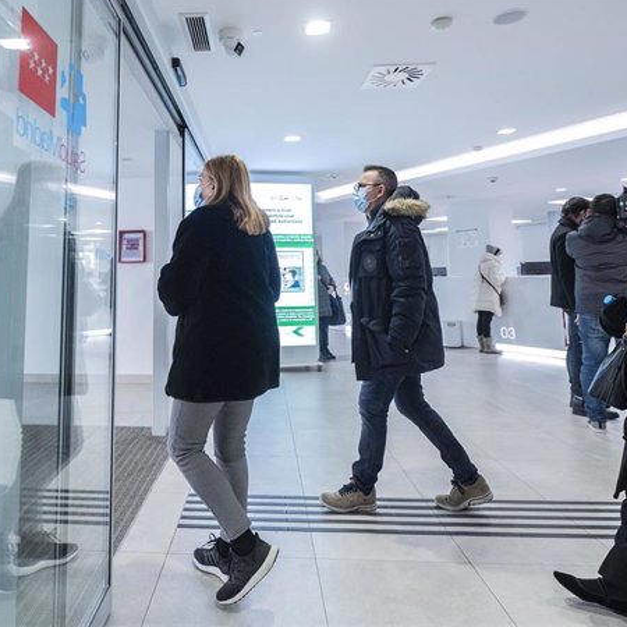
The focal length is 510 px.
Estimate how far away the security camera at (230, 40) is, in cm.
344.3
